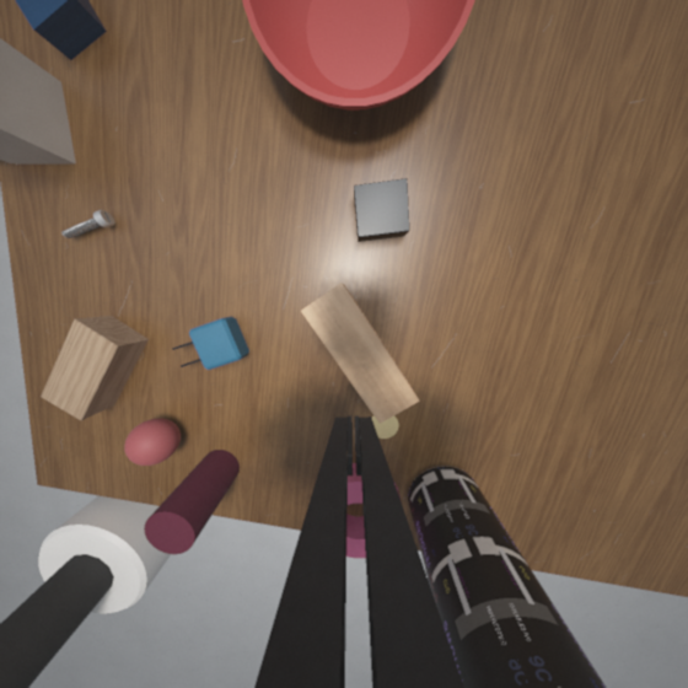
Which is closer to the camera if you compare the ball at pixel column 152, row 441 and the can at pixel column 490, row 592?
Answer:
The can.
how far away is the surface at column 586, row 152 from the camera in this shot
(Unit: millimeters)
Answer:
142 mm.
Compute the depth of the cylinder at pixel column 192, row 504 in camera coordinates. (Unit: millimeters)
Answer:
146 mm.
